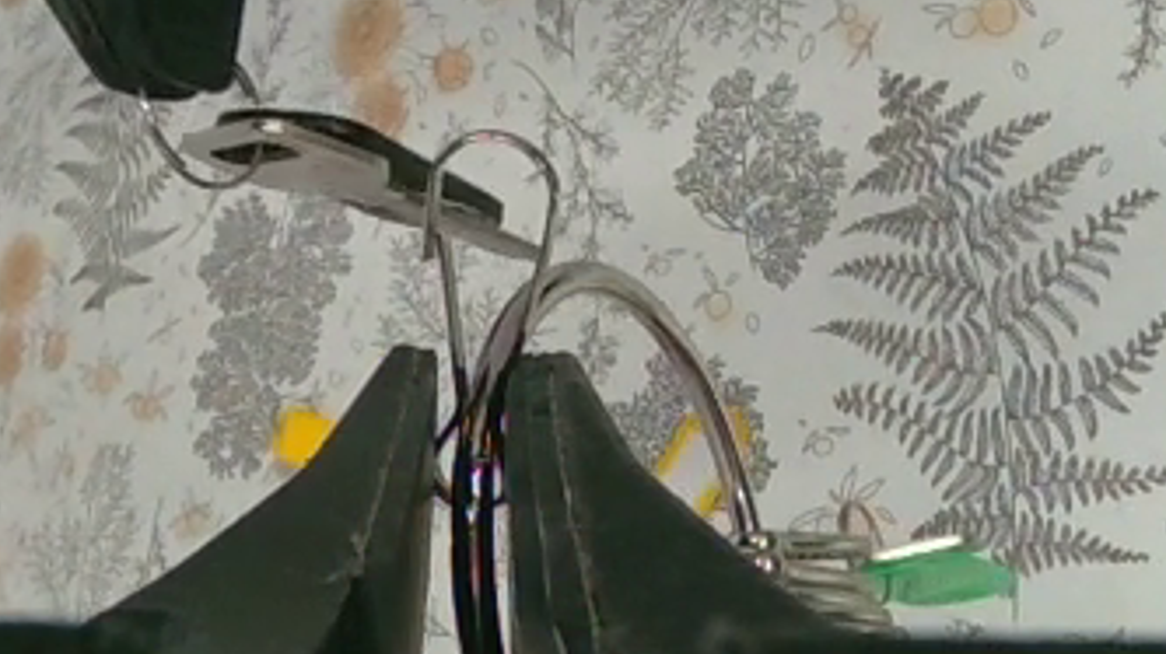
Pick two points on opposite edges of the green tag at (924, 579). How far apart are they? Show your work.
Actual size ≈ 3.6 cm
Edges: (875, 585), (1014, 570)
Size in pixels = √((1014 - 875)² + (585 - 570)²) = 140 px
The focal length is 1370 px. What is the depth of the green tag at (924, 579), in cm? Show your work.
Distance = focal length · actual size / size in pixels = 1370 · 3.6 / 140 = 35.2 cm
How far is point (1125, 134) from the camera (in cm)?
37.2
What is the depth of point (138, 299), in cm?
61.2
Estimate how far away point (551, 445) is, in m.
0.109
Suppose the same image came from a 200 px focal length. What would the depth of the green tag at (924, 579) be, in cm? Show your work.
Distance = focal length · actual size / size in pixels = 200 · 3.6 / 140 = 5.1 cm
